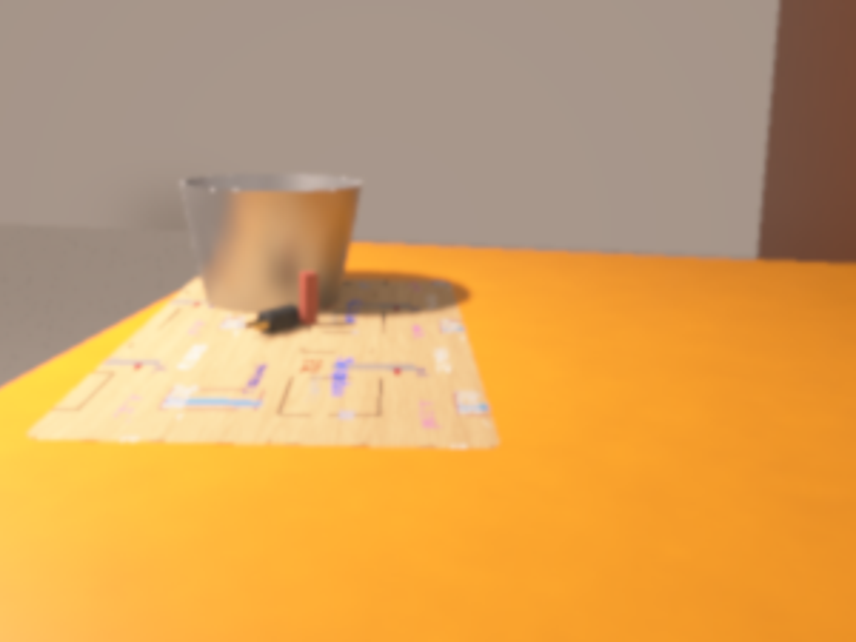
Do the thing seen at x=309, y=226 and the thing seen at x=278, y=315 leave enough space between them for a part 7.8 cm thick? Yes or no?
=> no
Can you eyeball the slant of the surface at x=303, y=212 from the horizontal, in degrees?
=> approx. 81 degrees
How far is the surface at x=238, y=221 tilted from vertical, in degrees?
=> approx. 10 degrees
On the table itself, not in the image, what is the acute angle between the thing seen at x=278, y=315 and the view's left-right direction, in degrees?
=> approx. 56 degrees
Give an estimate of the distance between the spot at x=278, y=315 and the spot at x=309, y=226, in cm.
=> approx. 10.6 cm
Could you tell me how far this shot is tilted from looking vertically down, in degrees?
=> approx. 75 degrees
